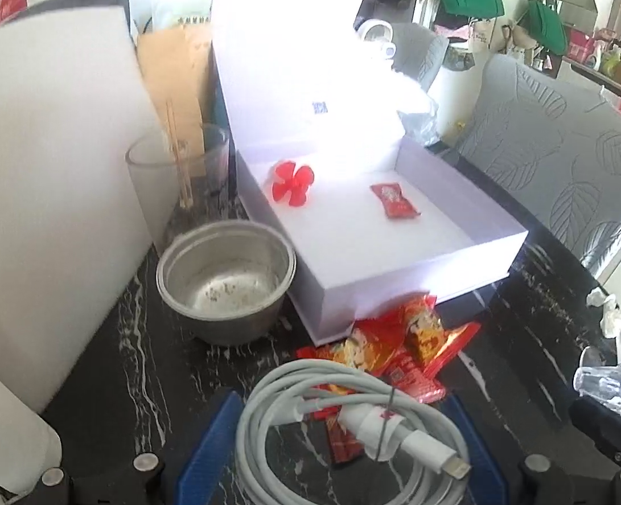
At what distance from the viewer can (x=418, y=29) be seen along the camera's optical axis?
74.7 cm

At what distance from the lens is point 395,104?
1.466ft

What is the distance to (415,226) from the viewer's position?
0.370 metres

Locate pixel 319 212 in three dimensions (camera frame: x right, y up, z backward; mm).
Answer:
(9, 43, -376)

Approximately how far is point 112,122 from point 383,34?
1.848 feet

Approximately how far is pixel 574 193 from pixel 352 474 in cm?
57.1

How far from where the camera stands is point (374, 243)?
1.128 ft

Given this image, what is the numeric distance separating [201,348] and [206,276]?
0.209 ft

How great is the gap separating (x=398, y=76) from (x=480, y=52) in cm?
204.9

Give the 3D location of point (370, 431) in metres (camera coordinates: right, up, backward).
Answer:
(0.017, -0.053, -0.092)

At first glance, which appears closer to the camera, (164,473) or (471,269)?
(164,473)

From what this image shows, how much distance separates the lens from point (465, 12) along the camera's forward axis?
4.935 ft

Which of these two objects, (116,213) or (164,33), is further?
(164,33)

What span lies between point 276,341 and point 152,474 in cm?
19.1

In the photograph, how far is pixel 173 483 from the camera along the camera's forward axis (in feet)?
0.207

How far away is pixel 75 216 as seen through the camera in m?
0.225

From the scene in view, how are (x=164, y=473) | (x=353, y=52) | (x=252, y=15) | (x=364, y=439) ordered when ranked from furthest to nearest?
(x=353, y=52), (x=252, y=15), (x=364, y=439), (x=164, y=473)

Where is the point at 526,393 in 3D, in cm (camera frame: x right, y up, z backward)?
(17.1, -10.8, -22.1)

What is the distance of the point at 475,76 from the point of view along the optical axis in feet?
6.690

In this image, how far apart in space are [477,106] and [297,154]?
47.3 cm

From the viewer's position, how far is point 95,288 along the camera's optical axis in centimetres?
24.6

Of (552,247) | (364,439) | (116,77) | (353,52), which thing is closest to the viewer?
(364,439)
